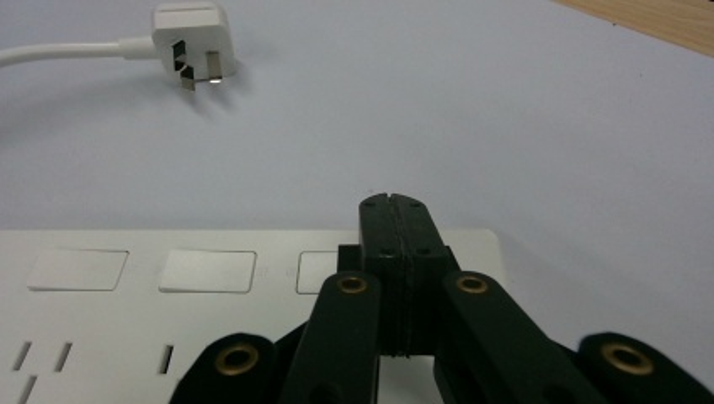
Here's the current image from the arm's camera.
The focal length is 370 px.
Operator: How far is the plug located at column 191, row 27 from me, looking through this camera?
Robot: Roughly 17.0 cm.
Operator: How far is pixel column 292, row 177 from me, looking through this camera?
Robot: Roughly 16.3 cm.
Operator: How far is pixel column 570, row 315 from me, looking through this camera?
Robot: Roughly 12.6 cm.
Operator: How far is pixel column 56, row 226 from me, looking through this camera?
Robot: Roughly 15.6 cm.
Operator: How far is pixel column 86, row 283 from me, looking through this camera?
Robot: Roughly 11.5 cm.
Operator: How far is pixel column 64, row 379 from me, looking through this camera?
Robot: Roughly 10.1 cm.
